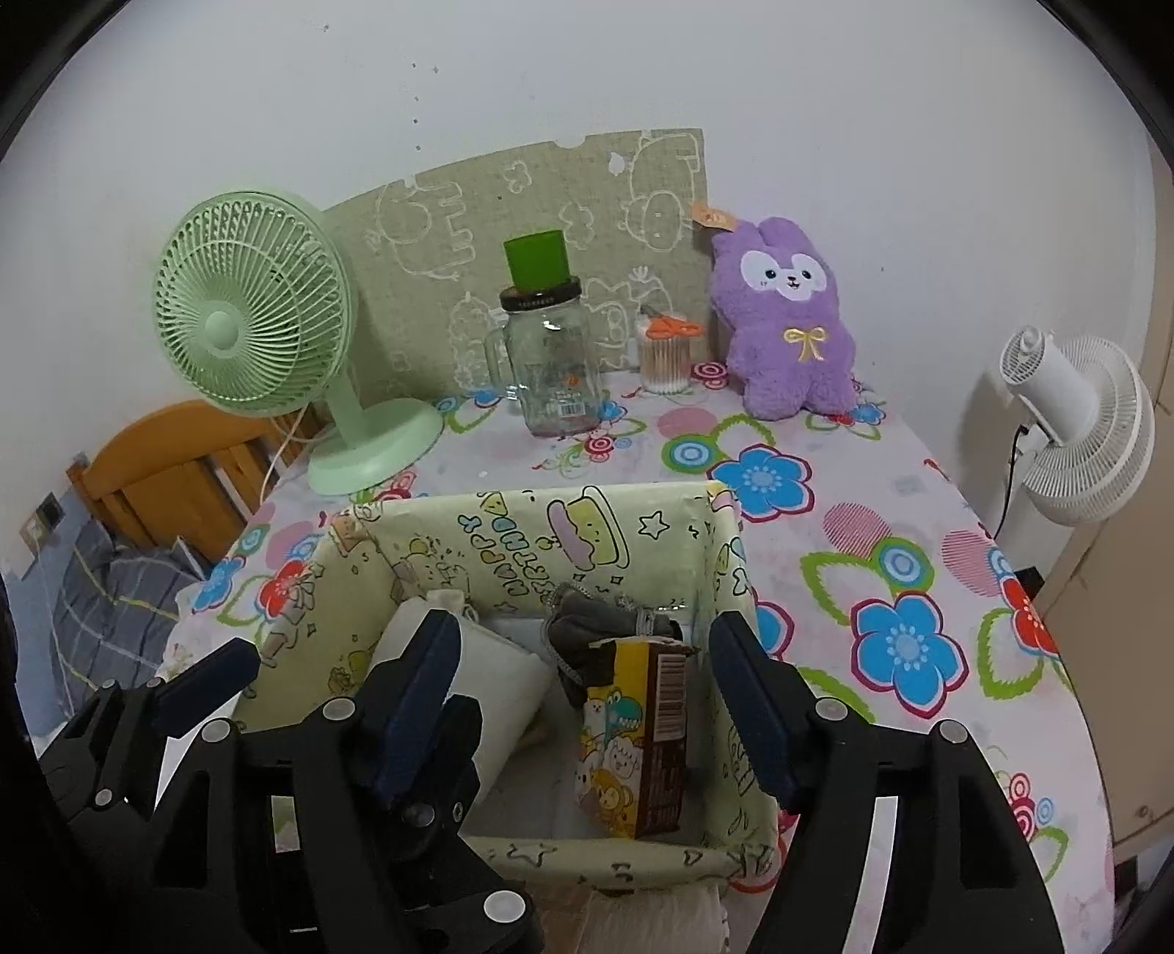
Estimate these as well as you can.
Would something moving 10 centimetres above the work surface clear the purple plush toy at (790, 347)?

No

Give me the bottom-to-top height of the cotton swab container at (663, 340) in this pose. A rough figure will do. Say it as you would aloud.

Eight centimetres

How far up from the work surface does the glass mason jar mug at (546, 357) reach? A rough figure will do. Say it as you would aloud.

Twelve centimetres

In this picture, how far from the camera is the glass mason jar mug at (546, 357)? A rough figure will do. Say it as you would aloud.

Thirty-eight centimetres

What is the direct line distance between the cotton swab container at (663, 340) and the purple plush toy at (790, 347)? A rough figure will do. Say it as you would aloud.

Thirteen centimetres

